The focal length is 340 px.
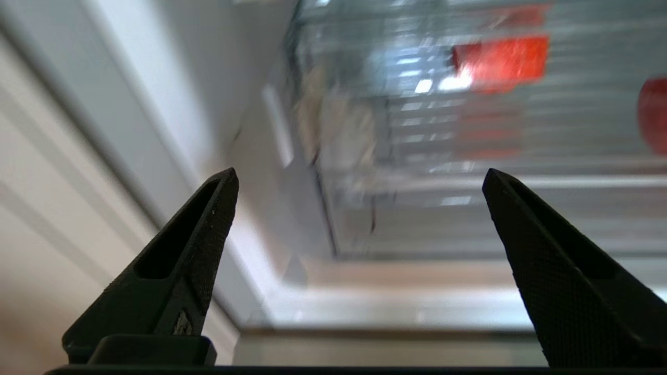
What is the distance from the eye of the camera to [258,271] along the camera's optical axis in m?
0.223

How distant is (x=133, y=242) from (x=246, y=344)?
0.348 ft

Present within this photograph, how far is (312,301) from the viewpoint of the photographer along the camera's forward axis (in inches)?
9.09

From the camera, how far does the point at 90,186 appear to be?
19.3 cm

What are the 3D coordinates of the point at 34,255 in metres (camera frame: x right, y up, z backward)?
(-0.204, -0.047, -0.230)

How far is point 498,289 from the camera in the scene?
0.211 metres

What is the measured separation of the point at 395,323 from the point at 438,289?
0.148 feet

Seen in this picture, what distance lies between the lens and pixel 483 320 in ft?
0.747

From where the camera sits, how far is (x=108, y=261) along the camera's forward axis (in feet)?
0.773

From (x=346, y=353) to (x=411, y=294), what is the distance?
64mm

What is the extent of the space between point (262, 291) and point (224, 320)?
0.158 feet

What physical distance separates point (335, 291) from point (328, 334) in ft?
0.138

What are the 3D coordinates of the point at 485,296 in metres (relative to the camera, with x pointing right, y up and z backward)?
(0.096, -0.069, -0.214)

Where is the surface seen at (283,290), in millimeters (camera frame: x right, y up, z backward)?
(-34, -69, -227)

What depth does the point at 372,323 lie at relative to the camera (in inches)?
9.45

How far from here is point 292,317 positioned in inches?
9.57

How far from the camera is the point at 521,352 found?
0.738 ft

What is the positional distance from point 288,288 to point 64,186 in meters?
0.144
